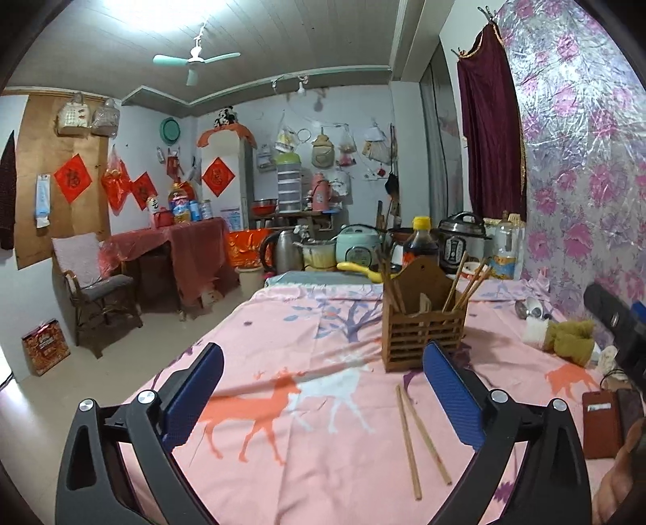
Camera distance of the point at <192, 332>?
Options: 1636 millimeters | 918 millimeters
1636 millimeters
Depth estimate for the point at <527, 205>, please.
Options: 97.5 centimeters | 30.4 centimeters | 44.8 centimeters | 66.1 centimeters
66.1 centimeters
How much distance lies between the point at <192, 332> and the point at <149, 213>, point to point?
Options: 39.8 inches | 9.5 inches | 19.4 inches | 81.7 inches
39.8 inches
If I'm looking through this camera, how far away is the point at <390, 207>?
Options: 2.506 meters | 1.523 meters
2.506 meters
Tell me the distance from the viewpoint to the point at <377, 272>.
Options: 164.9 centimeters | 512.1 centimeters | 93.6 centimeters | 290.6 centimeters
93.6 centimeters
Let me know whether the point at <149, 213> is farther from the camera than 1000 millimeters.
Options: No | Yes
Yes
